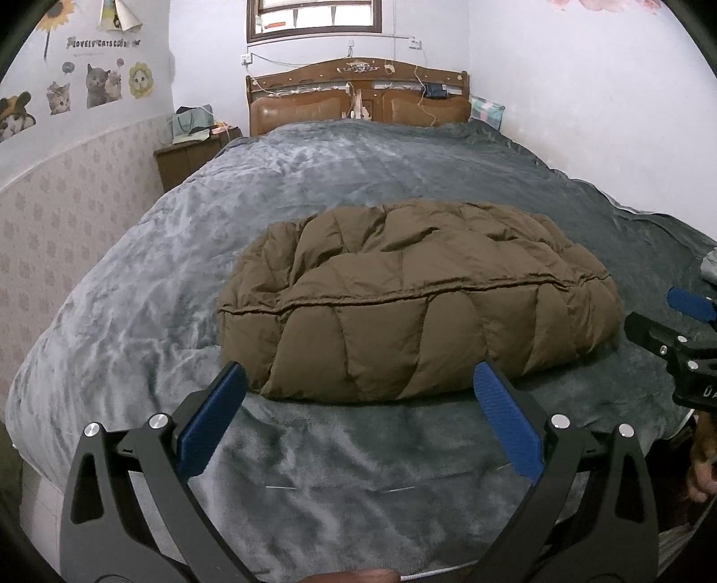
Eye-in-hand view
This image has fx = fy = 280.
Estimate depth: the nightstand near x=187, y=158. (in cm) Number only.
154.3
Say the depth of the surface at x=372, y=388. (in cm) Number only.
21.8
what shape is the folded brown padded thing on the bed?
a long, rounded rectangle
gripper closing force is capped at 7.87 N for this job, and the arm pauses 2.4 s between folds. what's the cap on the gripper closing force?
the gripper closing force is capped at 7.87 N.
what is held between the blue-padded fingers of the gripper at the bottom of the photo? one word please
nothing
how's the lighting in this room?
fairly even indoor light, slightly dim
